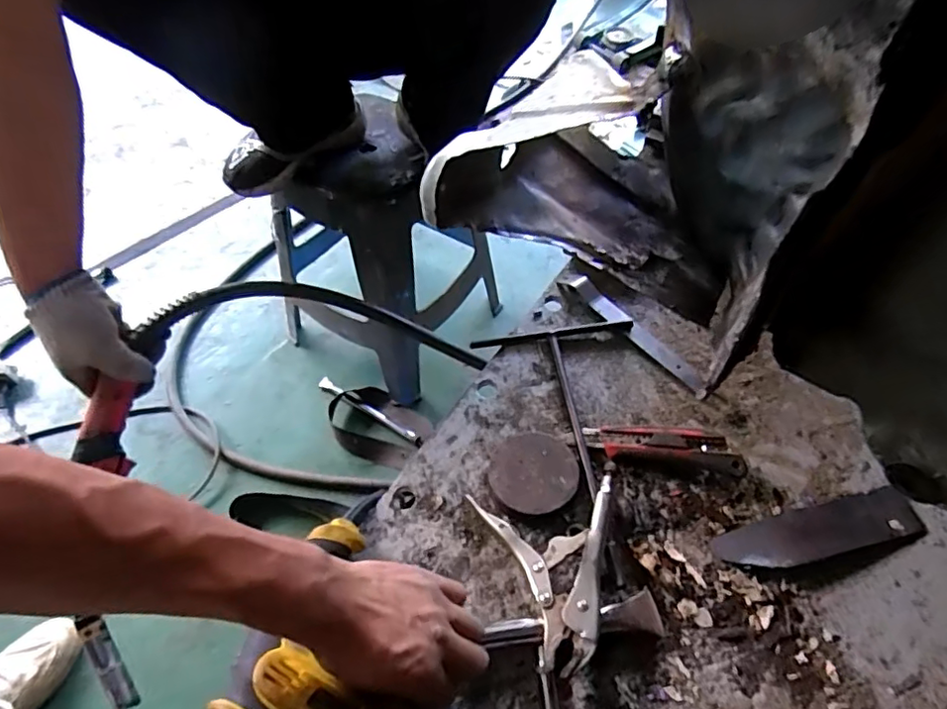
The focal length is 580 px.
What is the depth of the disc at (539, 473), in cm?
54.9
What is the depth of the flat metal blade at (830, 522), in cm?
51.5
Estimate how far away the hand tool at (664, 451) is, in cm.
55.9
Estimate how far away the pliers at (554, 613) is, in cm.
48.5
